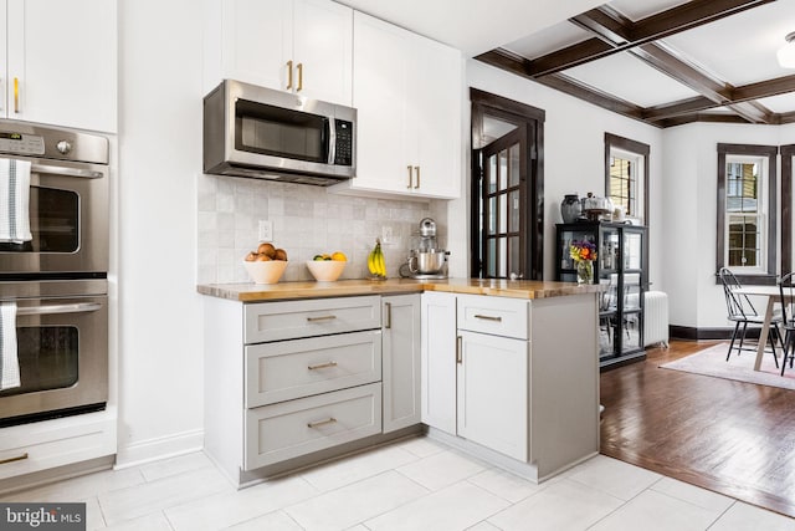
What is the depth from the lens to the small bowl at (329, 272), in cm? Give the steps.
Edges: (306, 265), (346, 265)
Real span parallel to the image plane ≈ 22.2 cm
Apparent span = 346 - 306 = 40 px
Focal length ≈ 500 px
Depth = focal length * real span / apparent span = 500 * 22.2 / 40 = 277.5 cm
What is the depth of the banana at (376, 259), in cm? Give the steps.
Edges: (377, 238), (381, 279)
Real span parallel to the image plane ≈ 25.3 cm
Apparent span = sqrt((381 - 377)^2 + (279 - 238)^2) = 41 px
Depth = focal length * real span / apparent span = 500 * 25.3 / 41 = 308.5 cm
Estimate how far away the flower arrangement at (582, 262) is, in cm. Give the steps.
Edges: (582, 240), (582, 284)
Real span parallel to the image plane ≈ 28.4 cm
Apparent span = 284 - 240 = 44 px
Depth = focal length * real span / apparent span = 500 * 28.4 / 44 = 322.7 cm
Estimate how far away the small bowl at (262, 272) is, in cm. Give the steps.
Edges: (243, 266), (287, 265)
Real span parallel to the image plane ≈ 21.9 cm
Apparent span = sqrt((287 - 243)^2 + (266 - 265)^2) = 44 px
Depth = focal length * real span / apparent span = 500 * 21.9 / 44 = 248.9 cm
